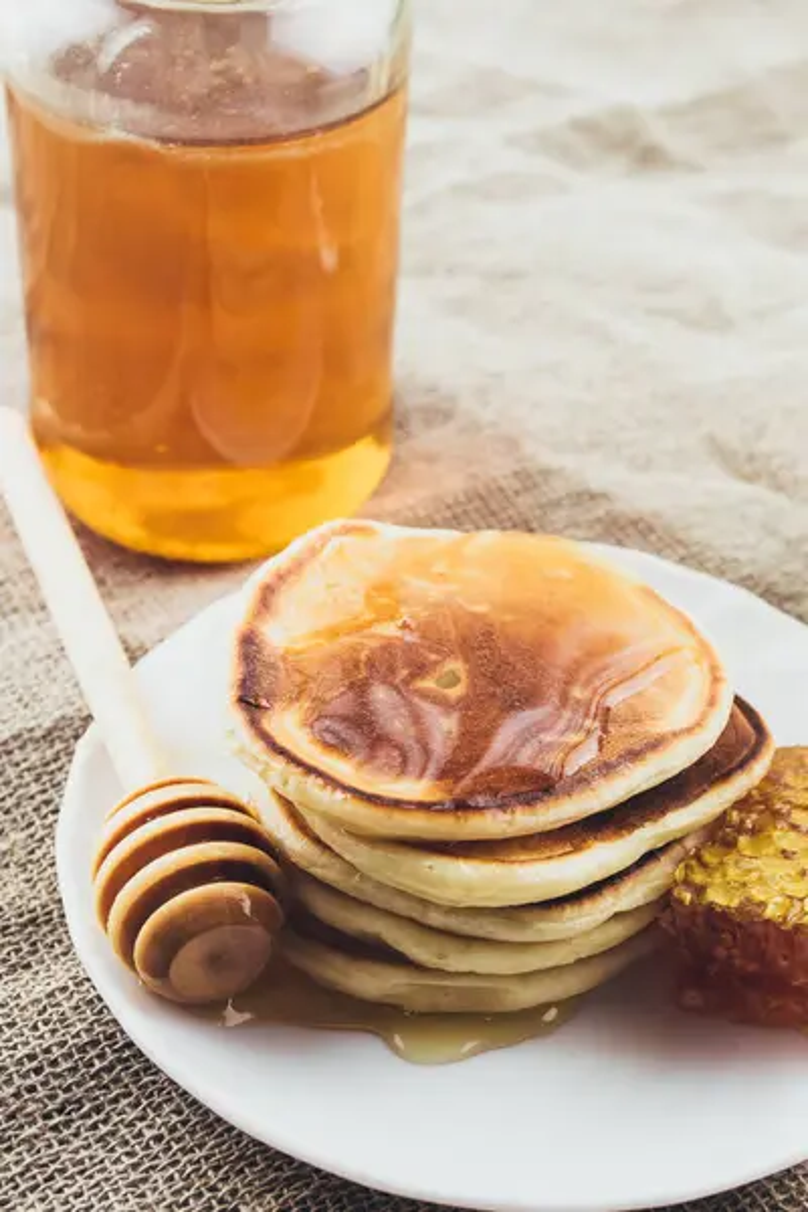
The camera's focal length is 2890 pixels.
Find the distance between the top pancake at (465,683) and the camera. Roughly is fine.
57 centimeters
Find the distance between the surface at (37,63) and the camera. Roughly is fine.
66 centimeters
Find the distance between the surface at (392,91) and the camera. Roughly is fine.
68 centimeters
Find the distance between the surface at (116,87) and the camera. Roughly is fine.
65 centimeters
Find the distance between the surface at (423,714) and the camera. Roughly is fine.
56 centimeters
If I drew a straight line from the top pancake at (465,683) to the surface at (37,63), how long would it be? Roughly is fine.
19 centimeters
